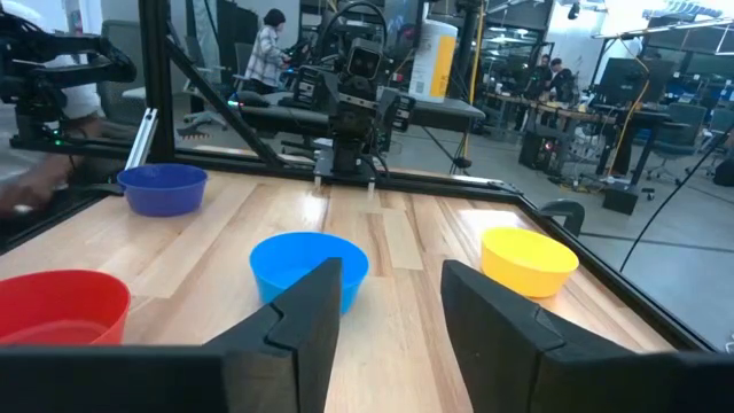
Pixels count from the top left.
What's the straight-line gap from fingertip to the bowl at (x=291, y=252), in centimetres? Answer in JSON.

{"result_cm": 32.3}

